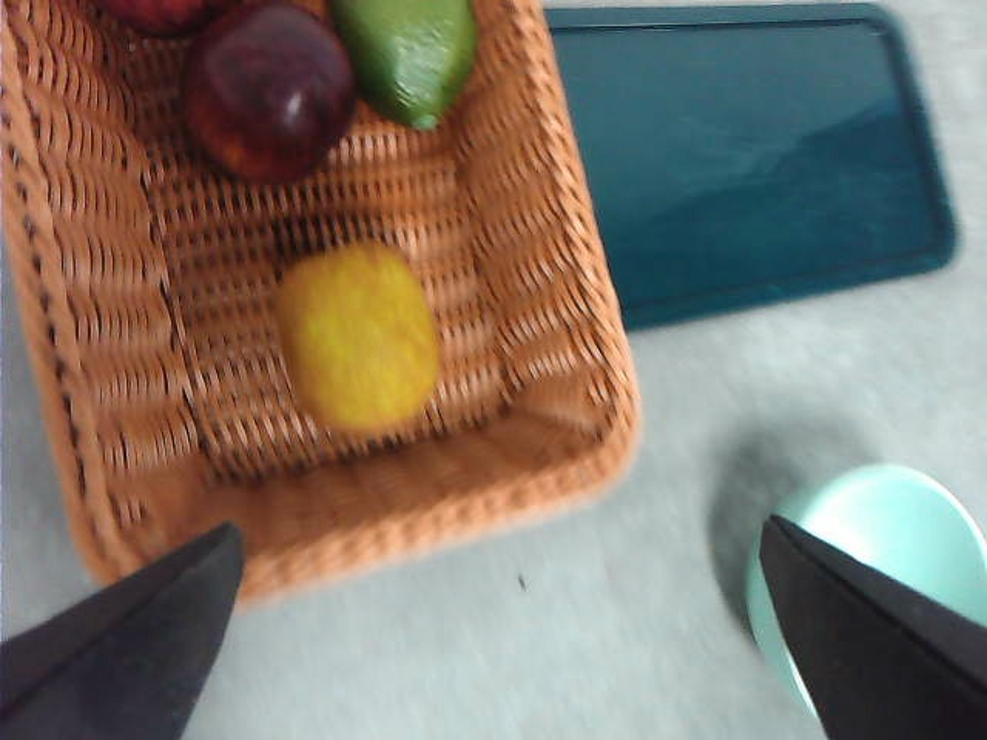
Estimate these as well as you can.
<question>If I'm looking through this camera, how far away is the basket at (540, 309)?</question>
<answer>28.8 cm</answer>
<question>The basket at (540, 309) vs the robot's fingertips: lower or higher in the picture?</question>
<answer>higher</answer>
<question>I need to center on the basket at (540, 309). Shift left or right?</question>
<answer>right</answer>
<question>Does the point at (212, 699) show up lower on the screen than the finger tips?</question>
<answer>yes</answer>
